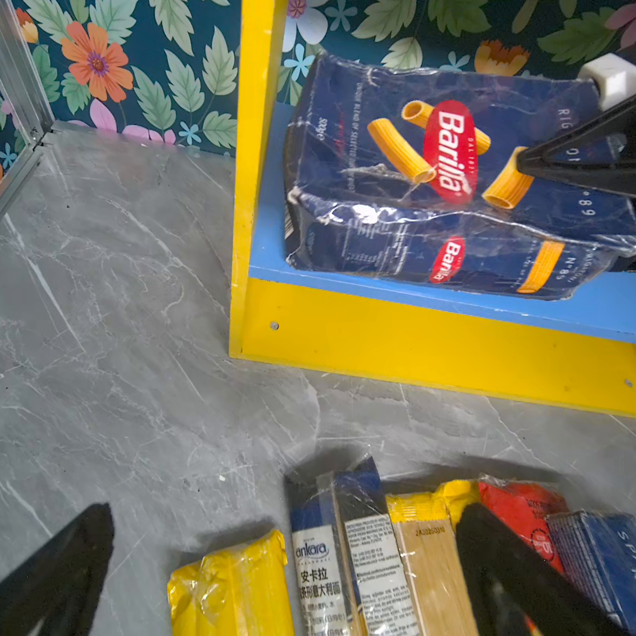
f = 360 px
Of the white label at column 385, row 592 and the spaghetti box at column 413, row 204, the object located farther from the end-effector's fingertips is the white label.
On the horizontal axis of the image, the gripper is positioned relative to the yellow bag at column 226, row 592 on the right.
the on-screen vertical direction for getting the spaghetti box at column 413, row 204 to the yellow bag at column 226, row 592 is down
